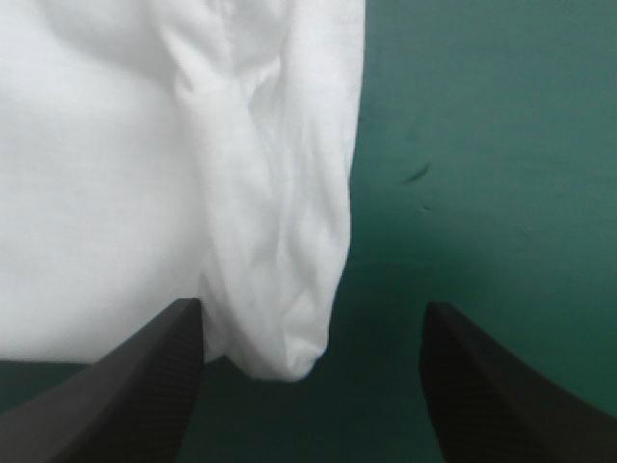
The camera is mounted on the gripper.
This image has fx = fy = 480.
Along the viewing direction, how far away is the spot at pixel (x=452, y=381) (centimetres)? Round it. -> 10 centimetres
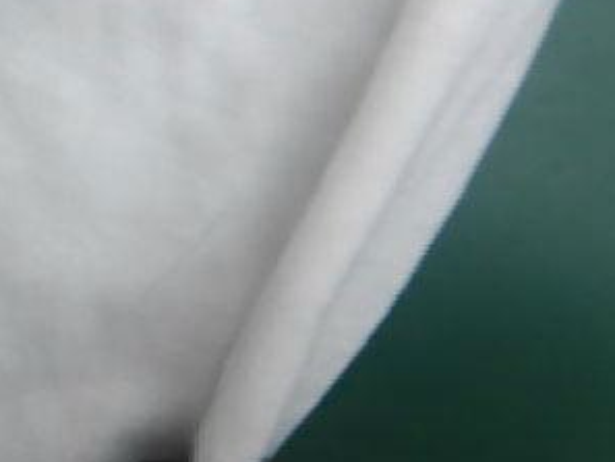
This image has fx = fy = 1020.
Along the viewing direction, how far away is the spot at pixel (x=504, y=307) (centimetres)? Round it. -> 11 centimetres
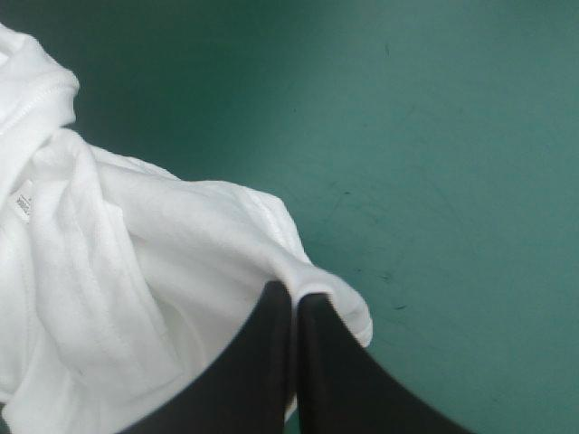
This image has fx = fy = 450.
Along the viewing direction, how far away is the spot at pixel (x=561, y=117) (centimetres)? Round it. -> 33 centimetres
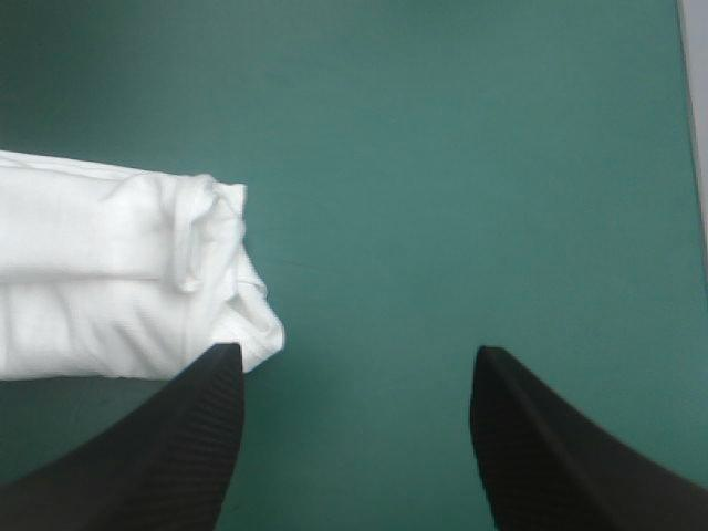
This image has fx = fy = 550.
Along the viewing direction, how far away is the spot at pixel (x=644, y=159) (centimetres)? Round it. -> 37 centimetres
